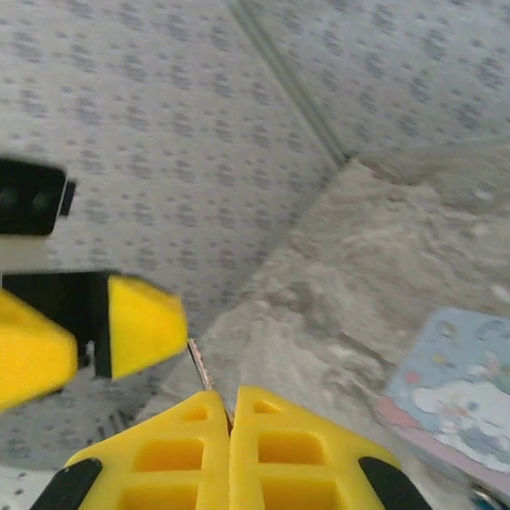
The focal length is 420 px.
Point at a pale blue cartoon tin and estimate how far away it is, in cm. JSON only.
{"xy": [474, 397], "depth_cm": 31.7}
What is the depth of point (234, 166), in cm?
82.3
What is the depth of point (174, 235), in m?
0.791
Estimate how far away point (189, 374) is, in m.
0.730
